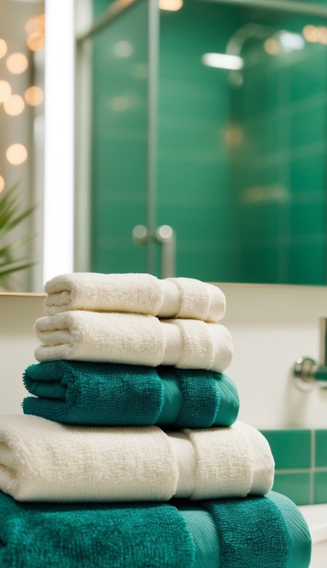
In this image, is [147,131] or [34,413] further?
[147,131]

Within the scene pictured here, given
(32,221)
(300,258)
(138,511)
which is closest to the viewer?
(138,511)

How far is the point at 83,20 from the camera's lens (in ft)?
3.67

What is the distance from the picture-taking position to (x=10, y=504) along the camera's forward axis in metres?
0.71

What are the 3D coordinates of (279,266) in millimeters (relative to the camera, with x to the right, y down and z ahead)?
(197, -31, 1256)

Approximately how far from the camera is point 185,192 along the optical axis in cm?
118

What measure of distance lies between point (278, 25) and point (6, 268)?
638 millimetres

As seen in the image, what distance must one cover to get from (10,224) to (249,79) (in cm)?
48

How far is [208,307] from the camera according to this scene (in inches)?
33.3

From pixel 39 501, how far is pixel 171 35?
2.58 feet

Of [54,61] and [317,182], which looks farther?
[317,182]

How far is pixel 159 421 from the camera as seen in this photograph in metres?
0.79

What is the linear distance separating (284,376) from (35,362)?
17.4 inches

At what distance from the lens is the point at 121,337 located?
750 mm

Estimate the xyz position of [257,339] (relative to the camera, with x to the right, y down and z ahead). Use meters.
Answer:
(0.16, 0.09, 1.24)

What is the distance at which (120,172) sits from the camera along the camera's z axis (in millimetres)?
1131

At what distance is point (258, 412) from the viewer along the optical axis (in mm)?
1234

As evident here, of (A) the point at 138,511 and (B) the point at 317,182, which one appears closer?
(A) the point at 138,511

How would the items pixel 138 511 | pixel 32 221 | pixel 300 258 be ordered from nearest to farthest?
1. pixel 138 511
2. pixel 32 221
3. pixel 300 258

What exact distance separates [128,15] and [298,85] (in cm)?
33

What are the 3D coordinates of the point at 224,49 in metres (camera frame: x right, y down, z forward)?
(0.10, -0.39, 1.21)

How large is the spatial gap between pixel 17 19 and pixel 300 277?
623 millimetres

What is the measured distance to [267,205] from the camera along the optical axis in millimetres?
1254
